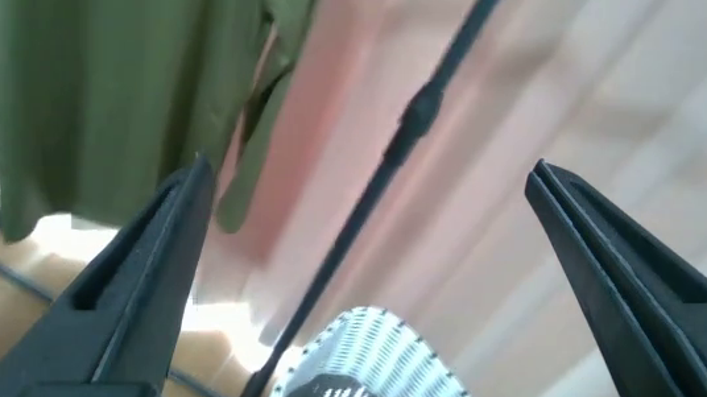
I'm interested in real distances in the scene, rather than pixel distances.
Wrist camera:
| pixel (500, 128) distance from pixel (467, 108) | 6.1 cm |
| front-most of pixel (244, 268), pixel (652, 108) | Pixel (652, 108) |
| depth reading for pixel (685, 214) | 67.6 cm |
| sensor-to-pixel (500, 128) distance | 67.3 cm |
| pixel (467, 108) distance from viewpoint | 66.6 cm |
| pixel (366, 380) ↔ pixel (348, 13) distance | 57.8 cm |
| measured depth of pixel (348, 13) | 62.2 cm |
